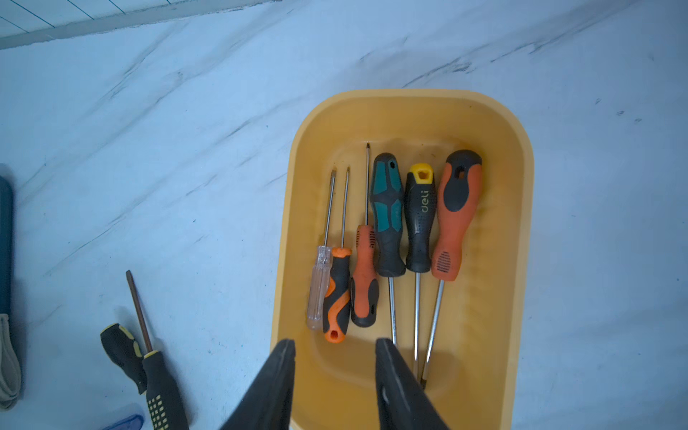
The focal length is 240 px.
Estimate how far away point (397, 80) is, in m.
0.23
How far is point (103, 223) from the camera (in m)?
0.31
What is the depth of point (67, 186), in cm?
32.5
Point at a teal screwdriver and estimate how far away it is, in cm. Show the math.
Pixel: (385, 190)
Opposite edges: (385, 152), (390, 312)
Span in the image = √((390 - 385)² + (312 - 152)²) = 160 px
True span ≈ 13.3 cm
Depth = focal length · true span / span in the image = 240 · 13.3 / 160 = 19.9 cm
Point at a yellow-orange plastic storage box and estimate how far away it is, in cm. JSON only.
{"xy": [419, 124], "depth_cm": 20.0}
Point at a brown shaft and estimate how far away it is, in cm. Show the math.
Pixel: (130, 278)
Opposite edges: (127, 270), (150, 351)
Span in the image = √((150 - 127)² + (351 - 270)²) = 84 px
True span ≈ 9.5 cm
Depth = focal length · true span / span in the image = 240 · 9.5 / 84 = 27.1 cm
